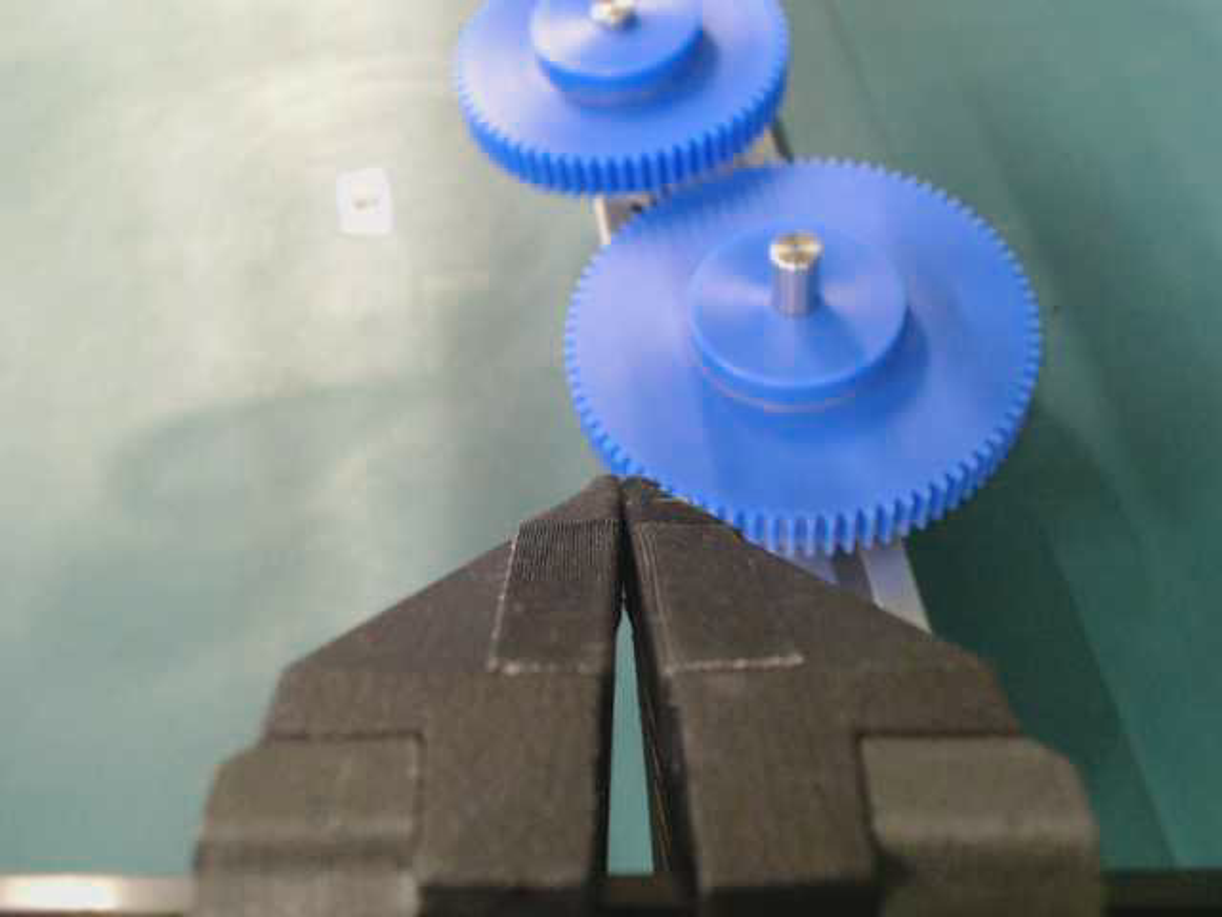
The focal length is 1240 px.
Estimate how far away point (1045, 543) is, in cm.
32.7
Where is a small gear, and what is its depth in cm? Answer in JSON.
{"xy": [592, 96], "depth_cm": 31.8}
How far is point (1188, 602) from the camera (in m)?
0.313
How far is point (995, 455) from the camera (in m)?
0.289
